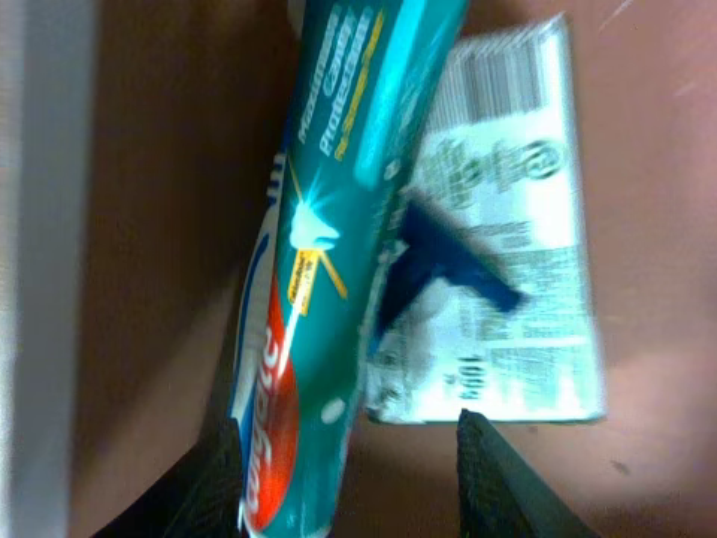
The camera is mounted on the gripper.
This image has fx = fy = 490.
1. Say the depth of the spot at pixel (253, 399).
10.2 centimeters.
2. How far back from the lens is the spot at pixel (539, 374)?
The spot at pixel (539, 374) sits about 10.9 centimeters away.
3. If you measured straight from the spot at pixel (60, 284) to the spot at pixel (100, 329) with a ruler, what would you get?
I'd say 1.3 centimeters.
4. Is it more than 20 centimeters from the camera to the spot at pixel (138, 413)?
No
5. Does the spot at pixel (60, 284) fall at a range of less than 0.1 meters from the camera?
Yes
